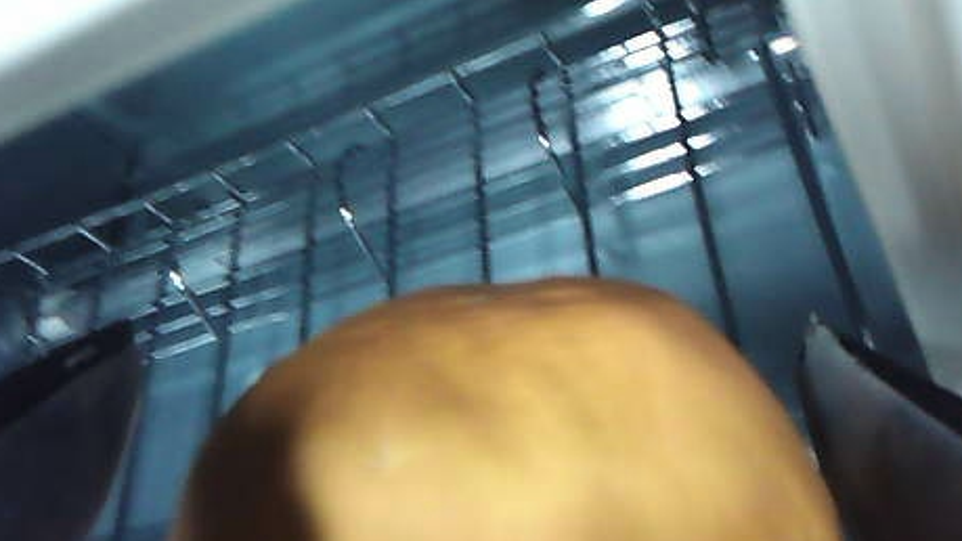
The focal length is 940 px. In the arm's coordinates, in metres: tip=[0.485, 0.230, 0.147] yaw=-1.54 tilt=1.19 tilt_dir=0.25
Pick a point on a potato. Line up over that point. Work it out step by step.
Potato: pixel (510, 481)
Spot straight below the gripper: (472, 345)
Offset right in the image ≈ 0.014 m
Offset up in the image ≈ -0.031 m
Image right, in the arm's axes = (cos(yaw), sin(yaw)) = (cos(-1.54), sin(-1.54)) = (0.031, -1.000)
Image up, in the arm's axes = (-sin(yaw), cos(yaw)) = (1.000, 0.031)
Move = offset right × image right + offset up × image up = 0.014 × (0.031, -1.000) + (-0.031) × (1.000, 0.031) = (-0.031, -0.015) m
Target = tip + move = (0.485, 0.230) + (-0.031, -0.015) = (0.454, 0.215) m
Distance to move = √((-0.031)² + (-0.015)²) = 0.034 m
Already lined up (within 0.02 m)? 0.034 ≥ 0.02, so no
